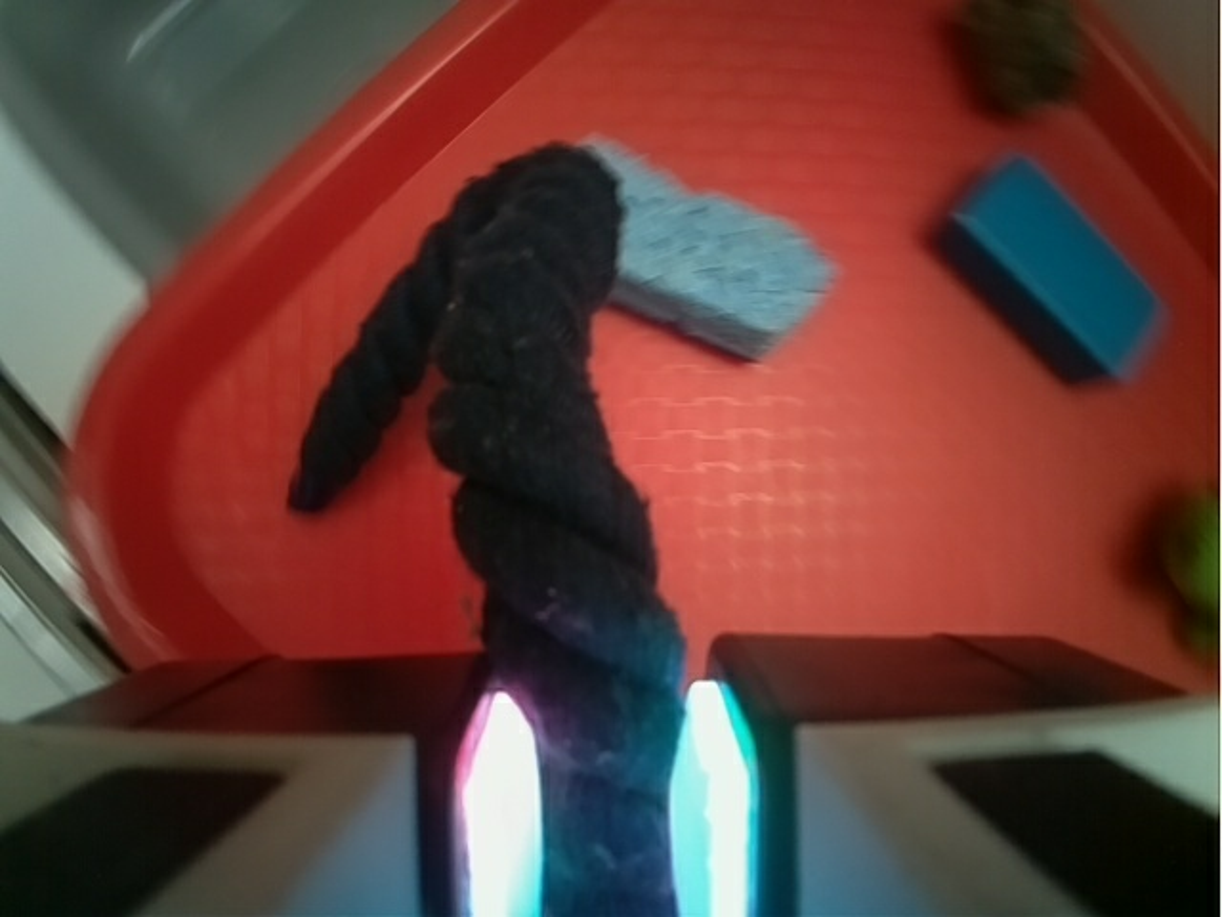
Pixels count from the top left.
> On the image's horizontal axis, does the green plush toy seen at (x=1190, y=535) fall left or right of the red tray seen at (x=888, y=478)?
Right
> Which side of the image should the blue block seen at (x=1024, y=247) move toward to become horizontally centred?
Left
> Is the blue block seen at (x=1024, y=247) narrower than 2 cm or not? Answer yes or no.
No
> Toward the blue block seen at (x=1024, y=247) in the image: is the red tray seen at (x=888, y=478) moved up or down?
Up
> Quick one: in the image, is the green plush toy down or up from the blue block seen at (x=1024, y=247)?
Down
